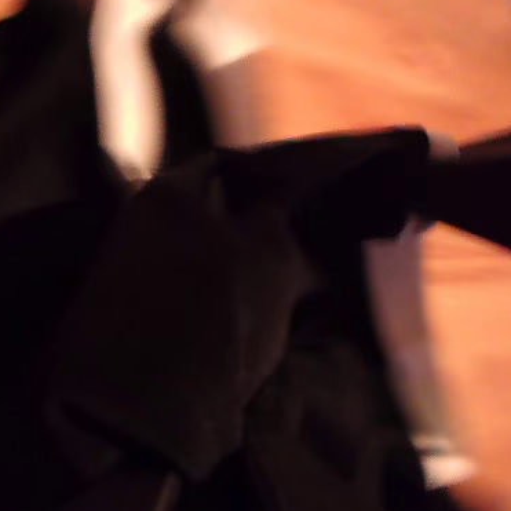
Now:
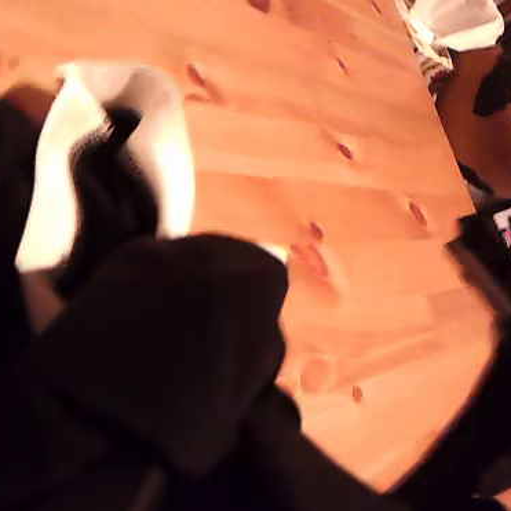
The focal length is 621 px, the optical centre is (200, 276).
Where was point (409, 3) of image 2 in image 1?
out of view
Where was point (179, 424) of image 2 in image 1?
on the gripper
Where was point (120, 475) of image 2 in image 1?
on the gripper
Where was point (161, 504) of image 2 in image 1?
on the gripper
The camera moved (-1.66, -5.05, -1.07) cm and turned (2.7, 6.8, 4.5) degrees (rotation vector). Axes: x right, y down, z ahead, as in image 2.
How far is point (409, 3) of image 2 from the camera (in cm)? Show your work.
In image 1: out of view, so can't triangulate
Depth ≈ 84.6 cm
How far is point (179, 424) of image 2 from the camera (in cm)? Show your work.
In image 1: it moves with the camera, so can't triangulate
Depth ≈ 11.0 cm
